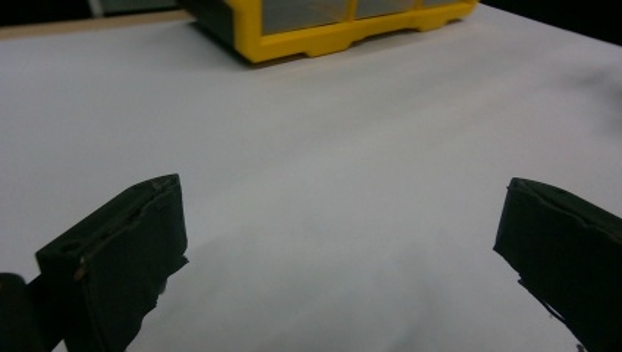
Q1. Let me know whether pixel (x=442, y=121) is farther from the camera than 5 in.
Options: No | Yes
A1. Yes

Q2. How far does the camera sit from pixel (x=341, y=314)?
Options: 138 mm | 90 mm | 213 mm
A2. 138 mm

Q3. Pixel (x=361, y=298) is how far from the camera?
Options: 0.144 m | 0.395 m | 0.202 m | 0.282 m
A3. 0.144 m

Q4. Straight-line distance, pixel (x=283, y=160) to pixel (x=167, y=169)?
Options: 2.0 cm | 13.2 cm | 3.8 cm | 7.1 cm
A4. 7.1 cm

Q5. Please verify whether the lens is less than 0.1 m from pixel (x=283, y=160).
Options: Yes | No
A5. No

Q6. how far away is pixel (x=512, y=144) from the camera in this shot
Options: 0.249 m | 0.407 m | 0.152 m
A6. 0.249 m

